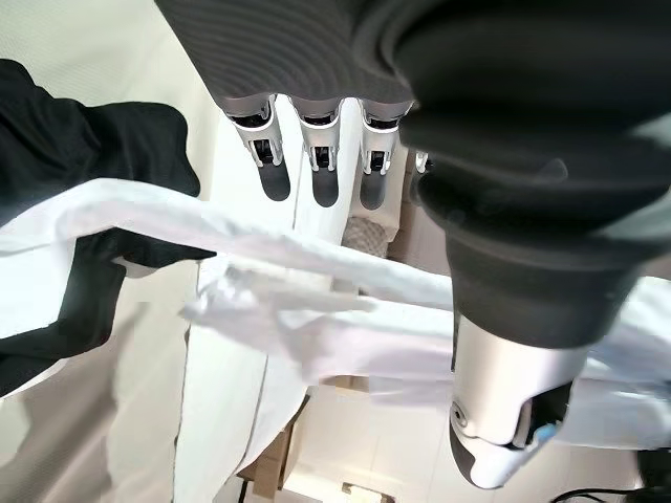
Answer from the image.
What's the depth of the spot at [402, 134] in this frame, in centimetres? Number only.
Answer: 6.4
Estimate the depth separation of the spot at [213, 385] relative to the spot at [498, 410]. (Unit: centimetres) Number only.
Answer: 64.6
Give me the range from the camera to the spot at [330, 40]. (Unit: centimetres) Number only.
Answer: 6.4
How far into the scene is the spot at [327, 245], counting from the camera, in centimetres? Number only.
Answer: 24.8
